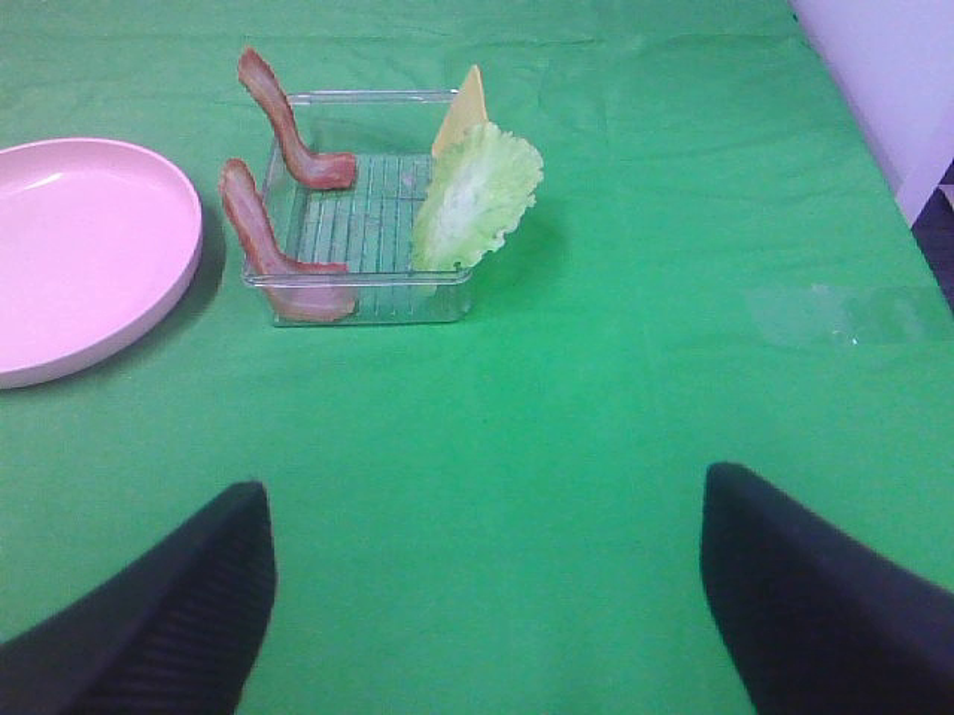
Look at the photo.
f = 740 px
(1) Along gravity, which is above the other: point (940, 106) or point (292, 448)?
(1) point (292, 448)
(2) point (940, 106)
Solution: 2
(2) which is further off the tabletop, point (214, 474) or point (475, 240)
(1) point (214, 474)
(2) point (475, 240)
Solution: 2
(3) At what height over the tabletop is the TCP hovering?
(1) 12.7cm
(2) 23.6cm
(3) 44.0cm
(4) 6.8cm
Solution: 2
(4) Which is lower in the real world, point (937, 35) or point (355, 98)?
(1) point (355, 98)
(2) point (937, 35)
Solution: 1
